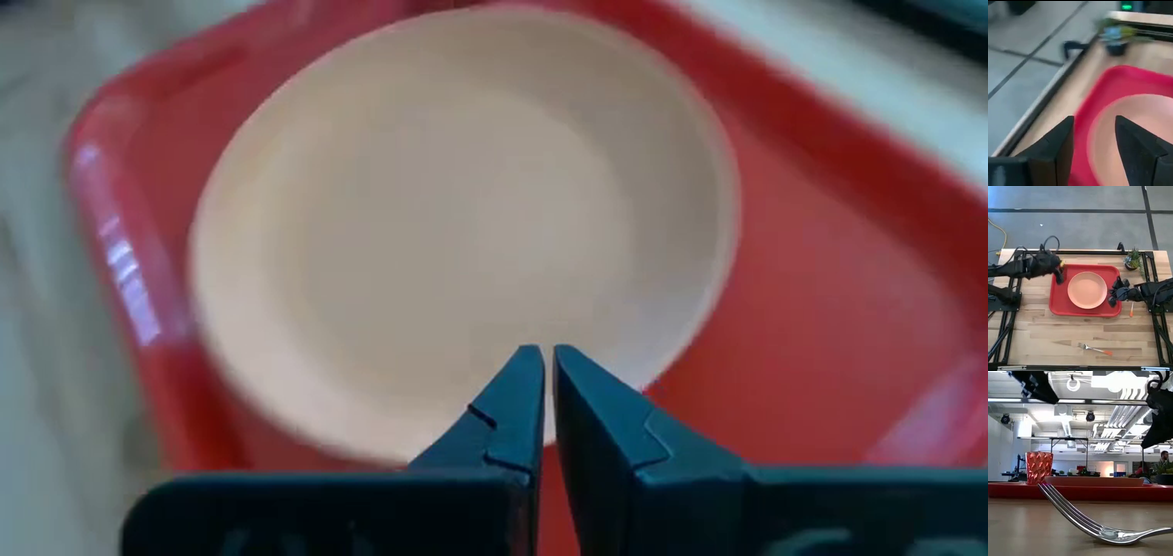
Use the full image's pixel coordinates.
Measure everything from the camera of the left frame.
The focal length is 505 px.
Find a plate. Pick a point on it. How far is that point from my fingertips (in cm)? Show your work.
Where the fingertips would meet: at (550, 365), depth ~ 10.9 cm
Plate: at (462, 232), depth ~ 26.7 cm
Forward = object depth - fingertip depth = 26.7 - 10.9 = 15.8 cm
Right of the fingertips ~ -3.1 cm
Down from the fingertips ~ -4.3 cm
Straight-line distance = sqrt(forward**2 + right**2 + down**2) = sqrt(15.8**2 + (-3.1)**2 + (-4.3)**2) = 16.7 cm
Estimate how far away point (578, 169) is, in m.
0.272
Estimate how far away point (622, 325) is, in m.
0.227
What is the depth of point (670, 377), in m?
0.225
